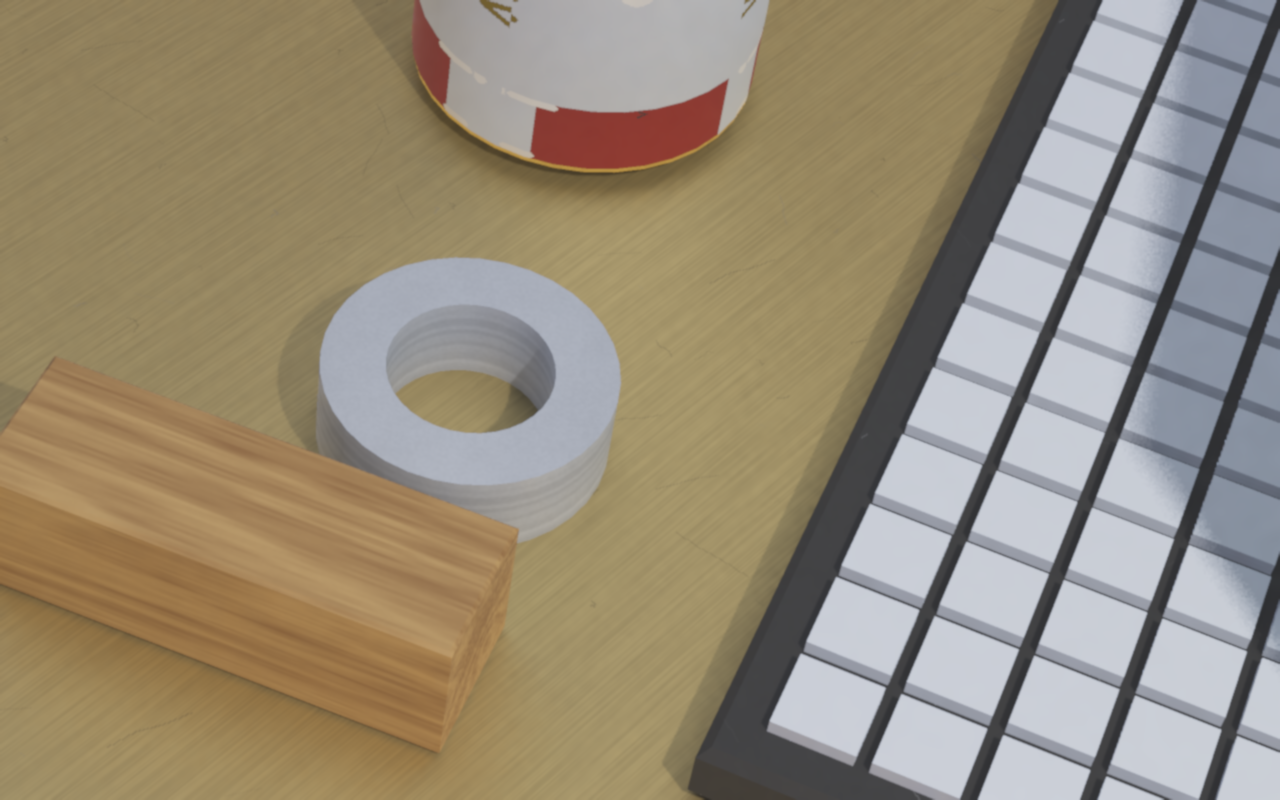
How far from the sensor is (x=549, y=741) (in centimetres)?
51.0

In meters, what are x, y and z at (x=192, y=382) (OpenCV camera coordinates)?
(-0.086, -0.003, 0.554)

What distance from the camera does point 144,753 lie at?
0.498 m

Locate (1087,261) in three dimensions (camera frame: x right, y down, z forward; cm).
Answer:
(9.0, -2.8, 58.1)

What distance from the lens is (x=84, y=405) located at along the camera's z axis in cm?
50.8

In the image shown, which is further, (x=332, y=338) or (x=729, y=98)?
(x=729, y=98)

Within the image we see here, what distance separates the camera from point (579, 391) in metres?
0.539

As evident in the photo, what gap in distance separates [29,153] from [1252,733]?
0.269 m

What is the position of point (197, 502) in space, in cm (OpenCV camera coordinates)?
(-7.6, 1.8, 49.7)

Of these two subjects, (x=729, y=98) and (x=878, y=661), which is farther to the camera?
(x=729, y=98)

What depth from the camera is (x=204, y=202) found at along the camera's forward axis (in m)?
0.585

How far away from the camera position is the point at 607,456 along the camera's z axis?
55.0 centimetres

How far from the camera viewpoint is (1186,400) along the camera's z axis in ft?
1.837

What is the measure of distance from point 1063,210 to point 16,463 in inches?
8.69

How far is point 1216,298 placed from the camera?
0.579 meters

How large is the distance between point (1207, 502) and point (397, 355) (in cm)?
15.6

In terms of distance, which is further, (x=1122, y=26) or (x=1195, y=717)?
(x=1122, y=26)

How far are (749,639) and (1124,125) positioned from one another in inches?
6.02

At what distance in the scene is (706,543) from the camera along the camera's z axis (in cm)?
54.4

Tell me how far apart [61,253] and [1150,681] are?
228mm

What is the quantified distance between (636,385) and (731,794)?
0.099 m
